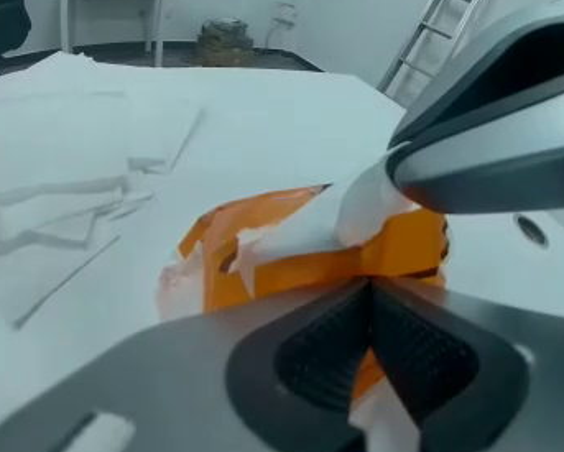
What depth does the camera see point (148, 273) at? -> 5.8 inches.
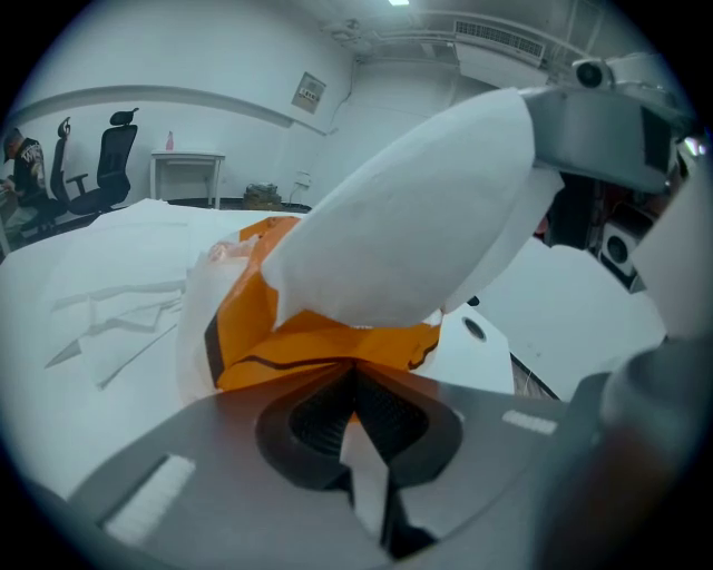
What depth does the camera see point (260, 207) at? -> 75.2 inches.
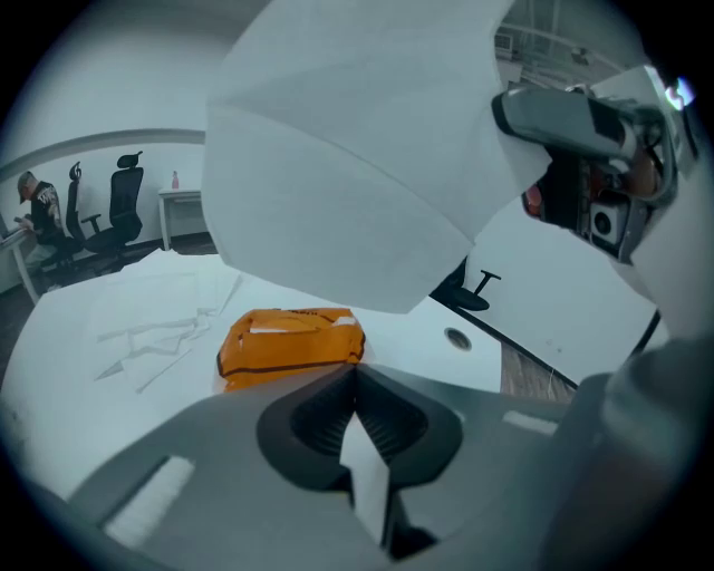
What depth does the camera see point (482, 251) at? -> 60.4 inches.
